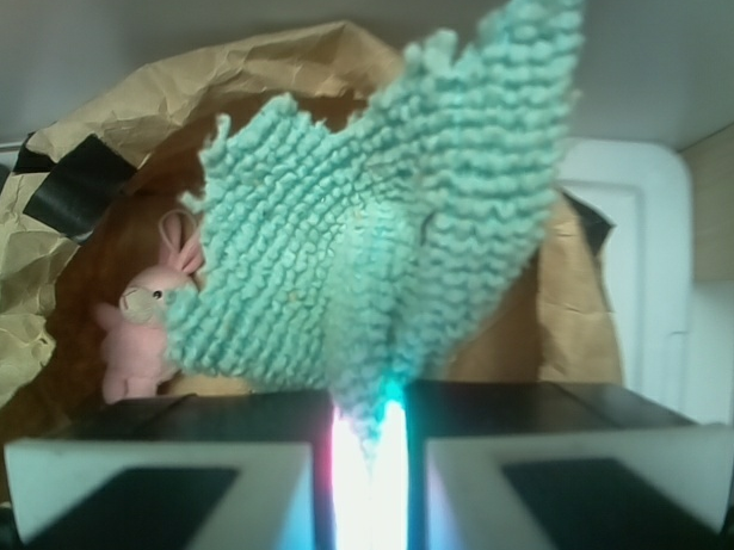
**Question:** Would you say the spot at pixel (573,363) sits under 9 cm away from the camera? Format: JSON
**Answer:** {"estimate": false}

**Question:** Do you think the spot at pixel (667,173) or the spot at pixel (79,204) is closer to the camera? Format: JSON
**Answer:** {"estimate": "spot at pixel (79,204)"}

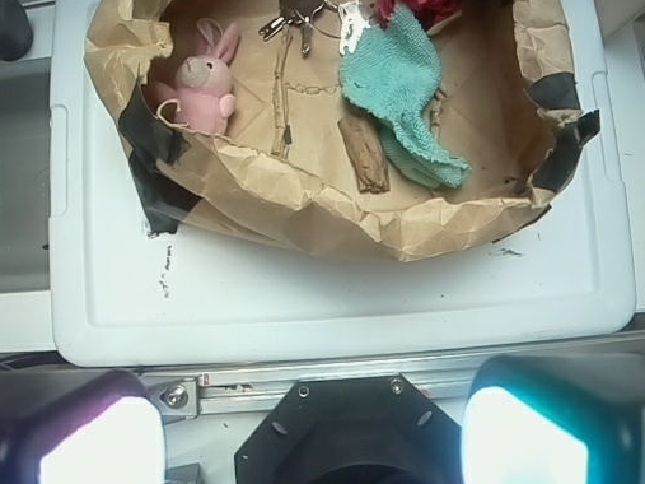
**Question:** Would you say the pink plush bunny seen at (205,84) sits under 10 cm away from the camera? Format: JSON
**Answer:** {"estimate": false}

